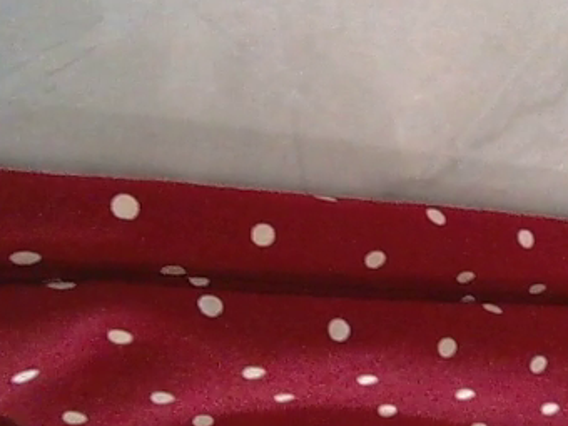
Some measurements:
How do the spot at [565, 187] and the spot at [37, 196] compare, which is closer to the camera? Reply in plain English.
That would be the spot at [37, 196].

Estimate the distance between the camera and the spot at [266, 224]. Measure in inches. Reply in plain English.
It's 3.5 in away.

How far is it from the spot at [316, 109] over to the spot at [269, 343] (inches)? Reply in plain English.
roughly 1.3 in

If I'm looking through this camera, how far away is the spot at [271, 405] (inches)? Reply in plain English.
3.7 in from the camera.

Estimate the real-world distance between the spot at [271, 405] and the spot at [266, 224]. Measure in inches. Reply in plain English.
Around 1.0 in, point to point.

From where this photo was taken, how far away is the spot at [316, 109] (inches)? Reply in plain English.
That's 3.6 in.

